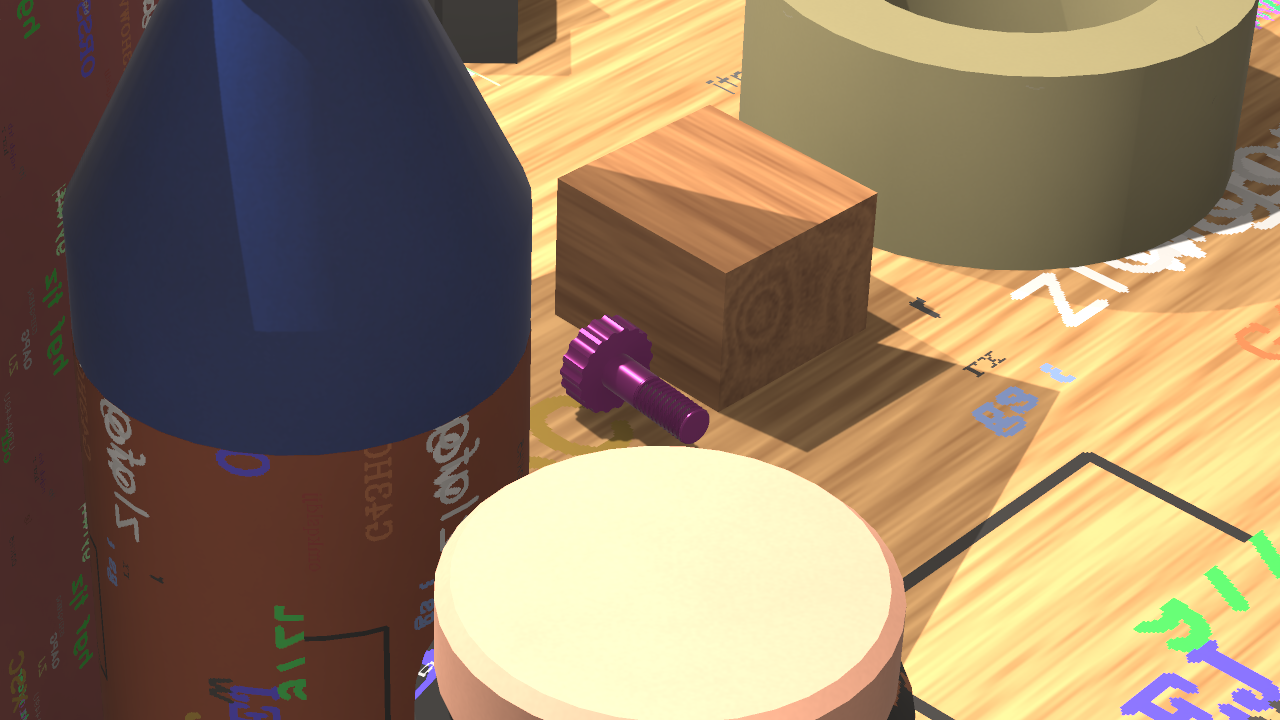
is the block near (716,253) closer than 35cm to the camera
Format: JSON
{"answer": false}

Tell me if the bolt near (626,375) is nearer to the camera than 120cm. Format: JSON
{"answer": true}

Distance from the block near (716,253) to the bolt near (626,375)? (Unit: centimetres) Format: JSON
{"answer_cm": 3.0}

